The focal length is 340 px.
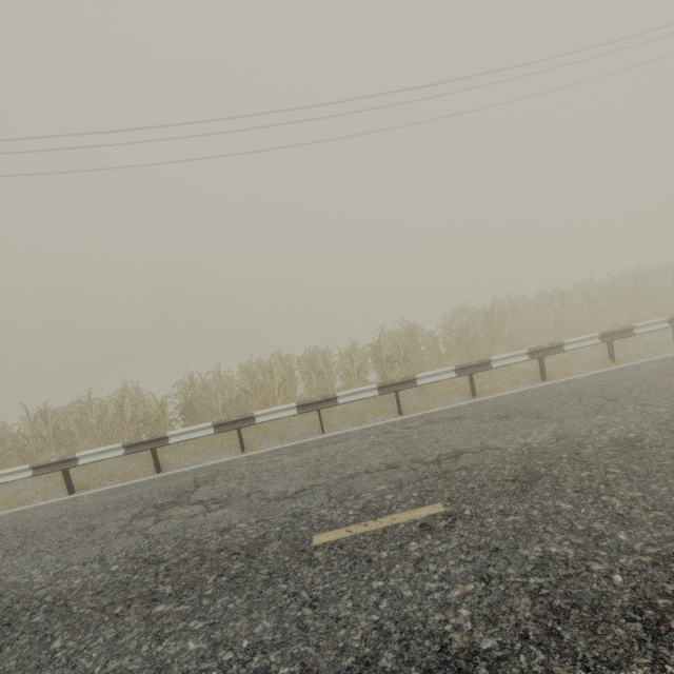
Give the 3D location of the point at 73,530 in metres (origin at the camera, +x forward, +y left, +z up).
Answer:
(5.85, 4.58, -3.36)

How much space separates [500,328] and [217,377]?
11.3 metres

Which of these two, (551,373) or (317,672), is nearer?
(317,672)

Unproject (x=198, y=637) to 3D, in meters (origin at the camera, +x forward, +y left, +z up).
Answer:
(3.31, 1.36, -2.96)

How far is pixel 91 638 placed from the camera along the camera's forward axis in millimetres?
3547

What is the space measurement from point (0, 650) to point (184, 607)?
78.6 inches

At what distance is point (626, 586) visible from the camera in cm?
299

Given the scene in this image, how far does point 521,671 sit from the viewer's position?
2.54 meters

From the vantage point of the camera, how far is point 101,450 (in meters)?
7.62

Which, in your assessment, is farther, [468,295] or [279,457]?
[468,295]

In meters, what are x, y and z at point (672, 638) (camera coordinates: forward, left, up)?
(2.55, -2.54, -2.28)

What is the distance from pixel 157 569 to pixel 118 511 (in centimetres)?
250

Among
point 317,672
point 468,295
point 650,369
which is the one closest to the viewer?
point 317,672

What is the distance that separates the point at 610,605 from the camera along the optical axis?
286cm

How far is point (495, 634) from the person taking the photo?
281 cm

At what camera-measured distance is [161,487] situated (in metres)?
6.92

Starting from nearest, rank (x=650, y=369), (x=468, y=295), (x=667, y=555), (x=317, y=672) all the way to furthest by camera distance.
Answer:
(x=317, y=672) → (x=667, y=555) → (x=650, y=369) → (x=468, y=295)

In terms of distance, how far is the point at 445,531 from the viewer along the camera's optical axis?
4.03m

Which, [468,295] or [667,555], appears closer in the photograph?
[667,555]

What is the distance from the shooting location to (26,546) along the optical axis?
5637mm

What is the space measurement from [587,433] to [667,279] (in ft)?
51.4
